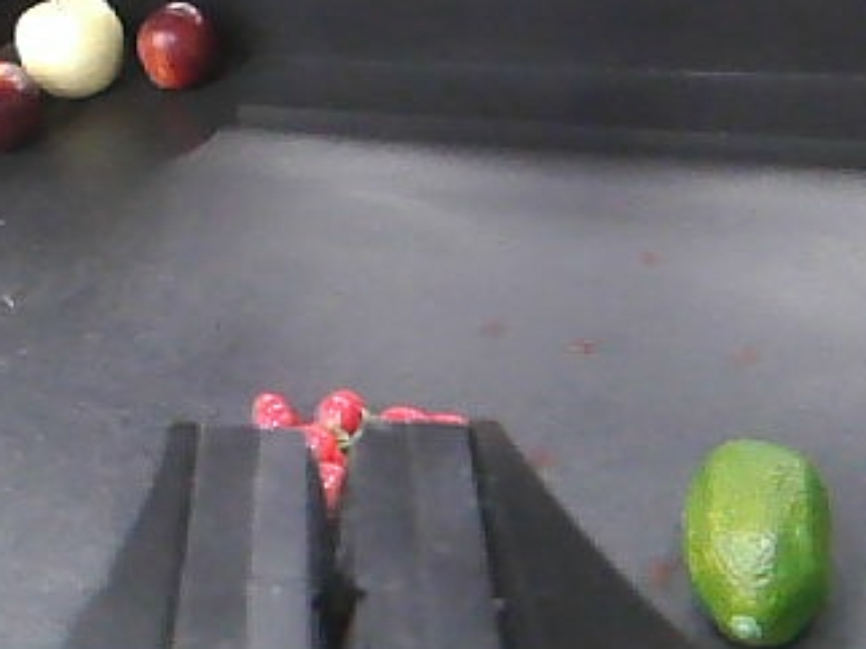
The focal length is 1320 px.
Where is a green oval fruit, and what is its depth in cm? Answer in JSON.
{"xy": [760, 529], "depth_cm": 45.8}
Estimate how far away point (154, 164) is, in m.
0.909
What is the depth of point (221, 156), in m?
0.899
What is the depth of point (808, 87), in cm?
80.9
